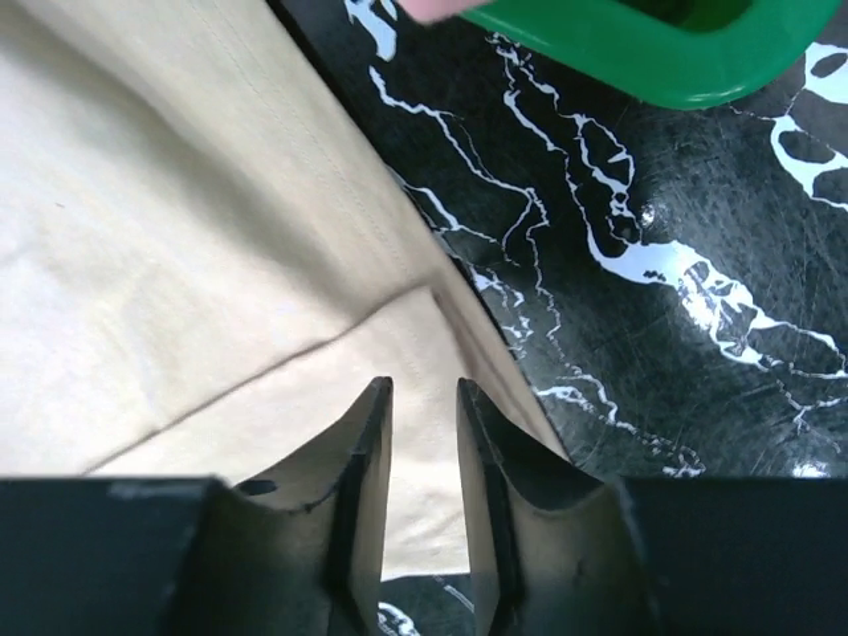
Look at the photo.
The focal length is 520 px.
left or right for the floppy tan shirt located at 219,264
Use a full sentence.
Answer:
To grasp the floppy tan shirt located at 219,264, the jaws have to slide left.
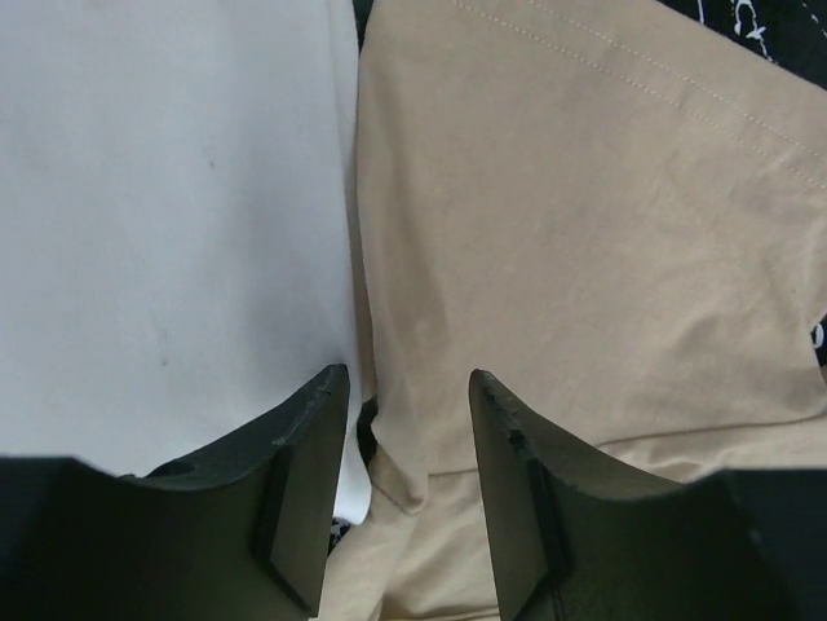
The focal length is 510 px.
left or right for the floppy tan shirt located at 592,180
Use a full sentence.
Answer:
To grasp the floppy tan shirt located at 592,180, the jaws have to slide right.
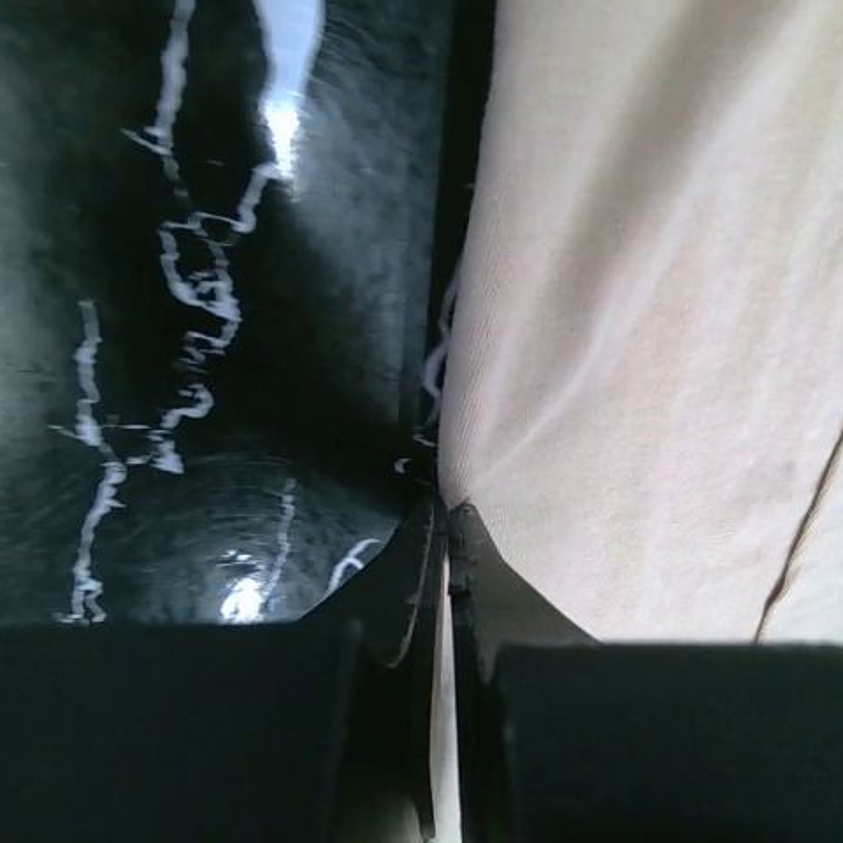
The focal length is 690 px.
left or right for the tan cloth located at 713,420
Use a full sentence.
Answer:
To grasp the tan cloth located at 713,420, the jaws have to slide right.
